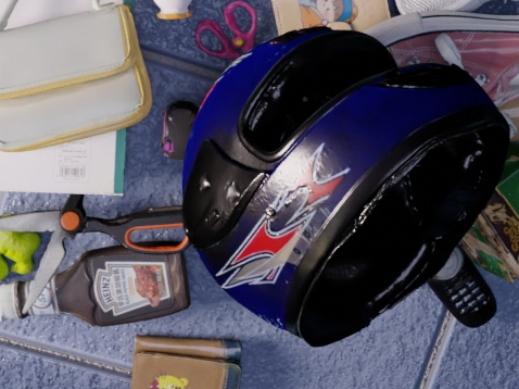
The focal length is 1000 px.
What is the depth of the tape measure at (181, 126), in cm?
99.9
